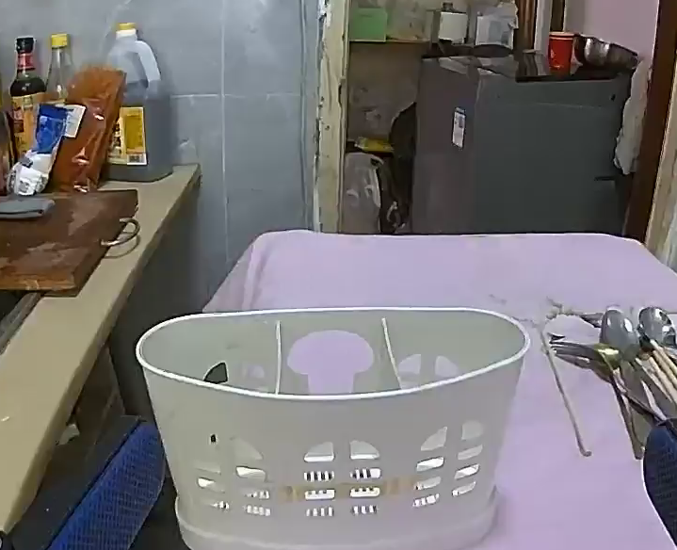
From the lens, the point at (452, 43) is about 205.4cm away.
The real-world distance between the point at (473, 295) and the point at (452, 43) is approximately 175.0cm.
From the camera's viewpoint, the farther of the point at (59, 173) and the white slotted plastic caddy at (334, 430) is the point at (59, 173).
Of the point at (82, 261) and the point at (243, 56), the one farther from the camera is the point at (243, 56).
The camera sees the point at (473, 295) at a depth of 58.2cm.
